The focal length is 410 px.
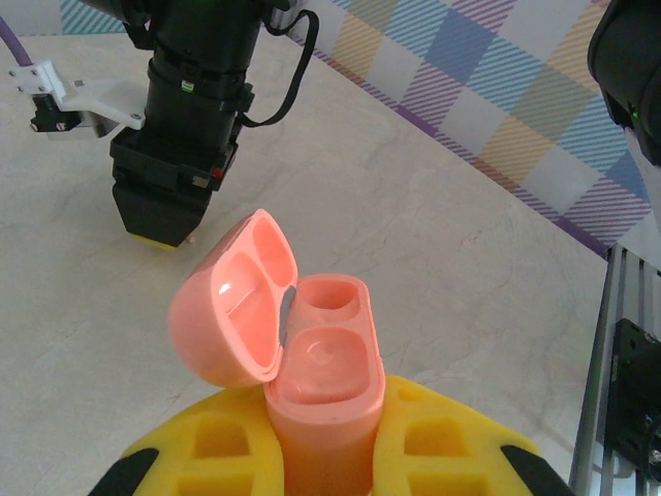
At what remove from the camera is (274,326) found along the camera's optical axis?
79 mm

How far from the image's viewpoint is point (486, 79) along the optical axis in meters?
0.666

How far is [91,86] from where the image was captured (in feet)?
0.878

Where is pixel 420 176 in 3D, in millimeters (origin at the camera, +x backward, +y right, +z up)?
(-572, 136, 103)

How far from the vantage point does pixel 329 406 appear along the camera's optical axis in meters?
0.065

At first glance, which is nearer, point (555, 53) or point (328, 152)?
point (328, 152)

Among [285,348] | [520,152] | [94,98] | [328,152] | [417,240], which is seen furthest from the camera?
[520,152]

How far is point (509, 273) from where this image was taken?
48.5 cm

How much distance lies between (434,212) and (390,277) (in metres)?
0.155

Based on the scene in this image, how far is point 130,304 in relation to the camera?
28.7 centimetres

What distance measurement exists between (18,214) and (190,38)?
0.653ft

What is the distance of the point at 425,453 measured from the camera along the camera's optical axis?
0.069m

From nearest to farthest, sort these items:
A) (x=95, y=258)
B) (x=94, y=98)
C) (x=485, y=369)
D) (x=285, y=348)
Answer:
(x=285, y=348) < (x=94, y=98) < (x=95, y=258) < (x=485, y=369)

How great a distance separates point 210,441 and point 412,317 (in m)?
0.325

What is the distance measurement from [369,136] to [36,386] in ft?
1.628

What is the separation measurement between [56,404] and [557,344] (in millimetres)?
444

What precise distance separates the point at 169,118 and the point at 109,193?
13.6 centimetres

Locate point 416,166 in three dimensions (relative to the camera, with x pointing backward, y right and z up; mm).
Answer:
(-584, 133, 119)

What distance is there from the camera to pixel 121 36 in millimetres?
541

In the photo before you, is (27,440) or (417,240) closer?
(27,440)

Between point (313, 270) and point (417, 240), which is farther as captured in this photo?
point (417, 240)

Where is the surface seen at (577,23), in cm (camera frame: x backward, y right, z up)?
(-57.2, 36.1, 32.2)

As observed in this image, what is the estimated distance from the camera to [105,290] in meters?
0.287
